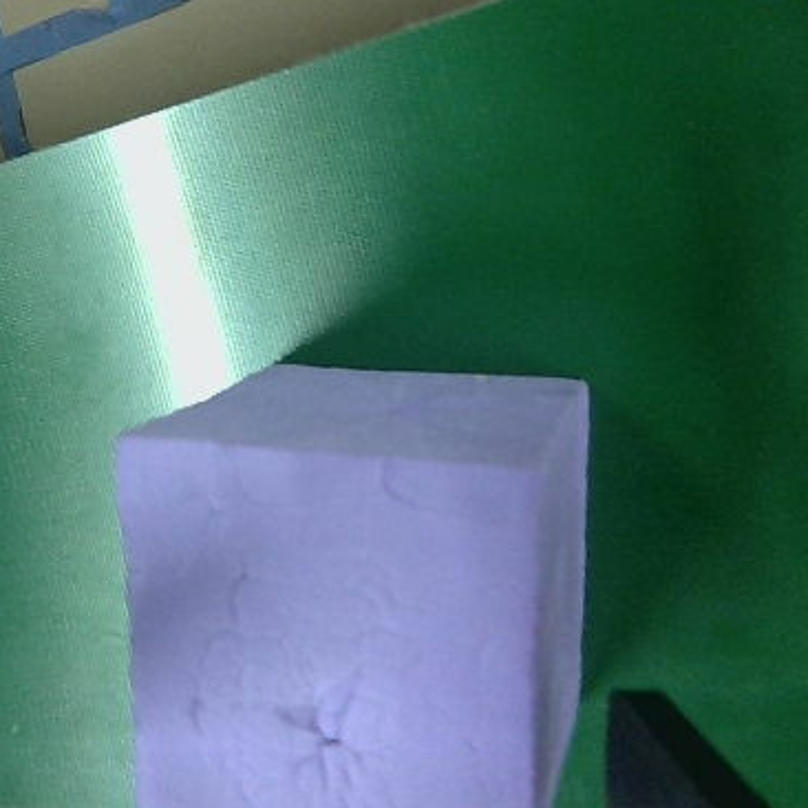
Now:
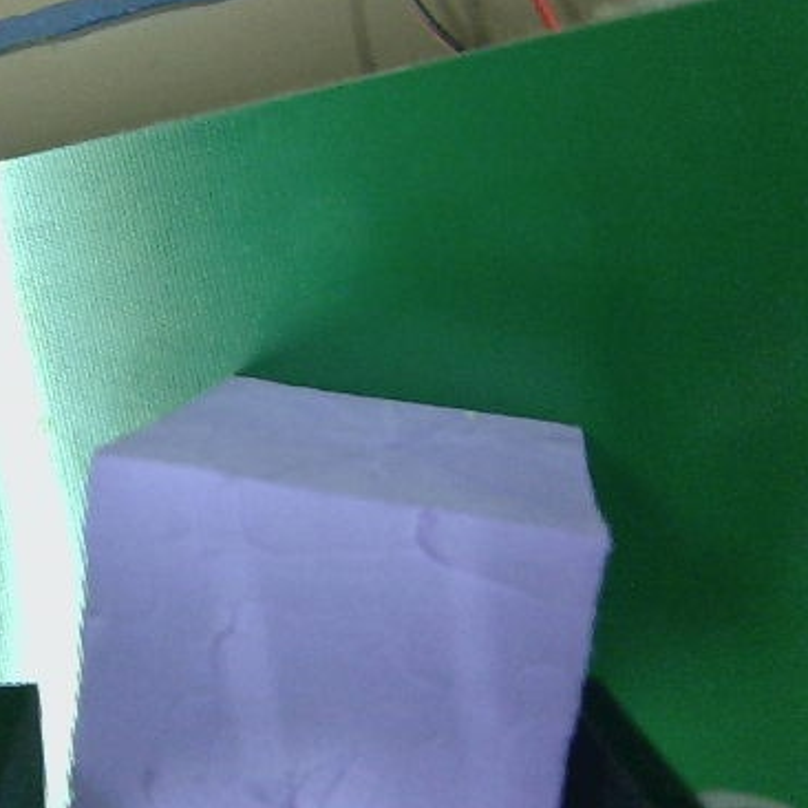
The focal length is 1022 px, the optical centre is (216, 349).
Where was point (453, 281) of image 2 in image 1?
[758, 158]
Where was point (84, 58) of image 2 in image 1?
out of view
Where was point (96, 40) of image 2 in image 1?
out of view
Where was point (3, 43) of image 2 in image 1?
out of view
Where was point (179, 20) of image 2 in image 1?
out of view
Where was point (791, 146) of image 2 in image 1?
out of view
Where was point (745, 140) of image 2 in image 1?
out of view
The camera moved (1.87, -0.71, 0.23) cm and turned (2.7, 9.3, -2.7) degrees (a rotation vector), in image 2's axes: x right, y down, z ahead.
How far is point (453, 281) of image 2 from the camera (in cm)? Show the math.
In image 1: (758, 158)
Lens distortion: small
Without the rotation = (758, 158) rotated by (-2.7, -9.3, 2.7) degrees = (564, 239)
Disparity in x = 564 − 453 = 111 px
Pixels from centre = 564 − 216 = 348 px
Depth = (focal length × move right − pixels from centre × move ahead) / disparity = (1022 × 1.87 − 348 × 0.23) / 111 = (1911.14 − 80.04) / 111 = 1831.1 / 111 = 16.5 cm
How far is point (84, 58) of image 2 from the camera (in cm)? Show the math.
In image 1: out of view, so can't triangulate
Depth ≈ 25.2 cm
